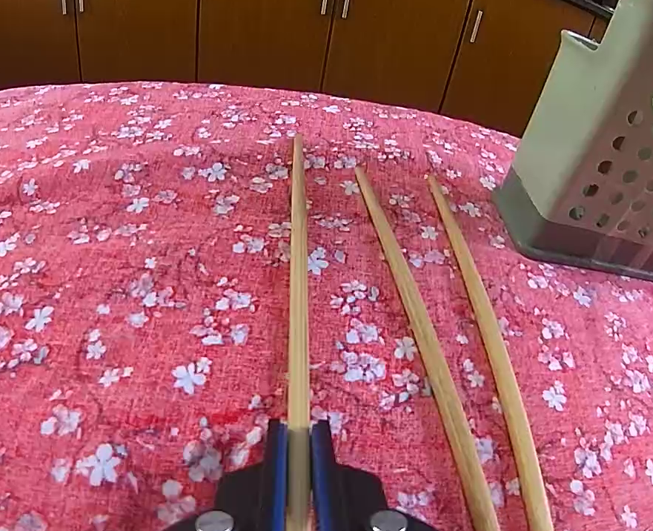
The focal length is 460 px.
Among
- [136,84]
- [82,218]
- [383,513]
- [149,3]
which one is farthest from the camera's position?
[149,3]

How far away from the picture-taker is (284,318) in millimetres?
157

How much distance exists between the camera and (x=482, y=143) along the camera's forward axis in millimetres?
296

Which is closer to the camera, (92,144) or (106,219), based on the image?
(106,219)

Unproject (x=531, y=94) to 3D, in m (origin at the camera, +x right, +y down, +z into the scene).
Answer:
(0.678, -0.580, 1.329)

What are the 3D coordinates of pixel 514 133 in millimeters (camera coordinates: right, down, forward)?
(645, -469, 1437)

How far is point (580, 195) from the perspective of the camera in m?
0.193

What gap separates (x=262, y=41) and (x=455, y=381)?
4.248ft

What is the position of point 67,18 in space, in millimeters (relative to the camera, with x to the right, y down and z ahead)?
(-754, -785, 1074)

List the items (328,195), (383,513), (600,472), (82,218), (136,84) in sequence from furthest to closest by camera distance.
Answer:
1. (136,84)
2. (328,195)
3. (82,218)
4. (600,472)
5. (383,513)

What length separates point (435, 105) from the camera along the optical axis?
54.30 inches

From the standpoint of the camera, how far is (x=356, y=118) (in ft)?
0.935

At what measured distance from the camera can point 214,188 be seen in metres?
0.205

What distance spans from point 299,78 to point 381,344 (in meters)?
1.300

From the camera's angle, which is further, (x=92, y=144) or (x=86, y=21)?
(x=86, y=21)

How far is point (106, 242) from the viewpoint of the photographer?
0.553 ft

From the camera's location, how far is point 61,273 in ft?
0.501

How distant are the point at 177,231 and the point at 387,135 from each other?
15.1 cm

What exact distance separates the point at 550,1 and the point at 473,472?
1468 millimetres

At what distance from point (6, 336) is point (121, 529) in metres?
0.081

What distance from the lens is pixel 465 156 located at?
27.5cm

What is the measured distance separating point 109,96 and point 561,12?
1.401 m
